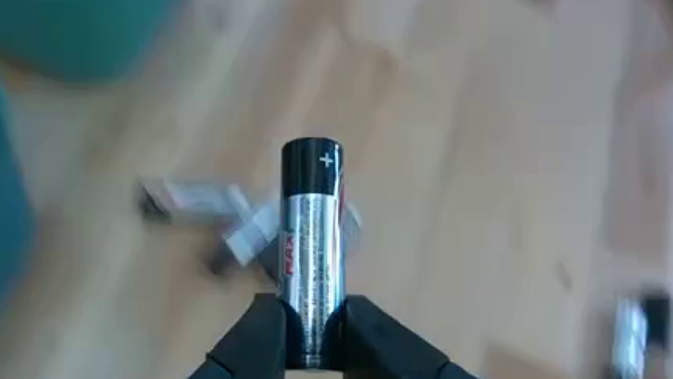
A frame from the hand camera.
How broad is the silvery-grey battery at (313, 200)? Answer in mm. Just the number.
12
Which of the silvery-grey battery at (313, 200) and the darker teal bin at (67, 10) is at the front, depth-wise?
silvery-grey battery
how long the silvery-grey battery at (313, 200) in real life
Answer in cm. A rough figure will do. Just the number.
4
